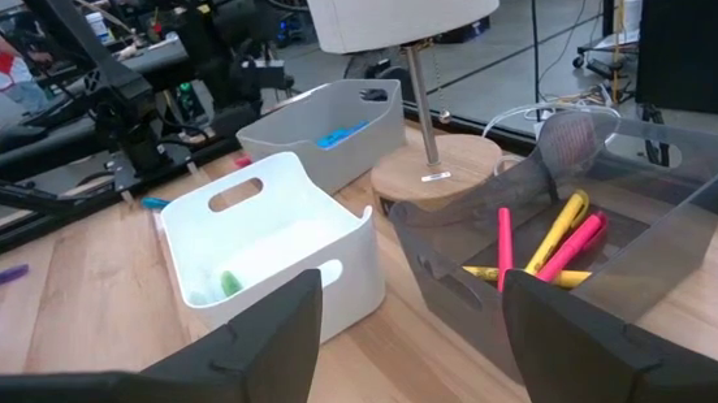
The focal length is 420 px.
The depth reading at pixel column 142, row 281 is 0.46 meters.
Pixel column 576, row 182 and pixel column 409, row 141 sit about 0.25 meters from each other.
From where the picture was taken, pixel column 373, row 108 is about 0.60 meters away.
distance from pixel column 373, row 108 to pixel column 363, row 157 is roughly 0.11 meters
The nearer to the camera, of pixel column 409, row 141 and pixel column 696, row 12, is pixel column 409, row 141.
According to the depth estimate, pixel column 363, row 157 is 0.52 meters from the camera.
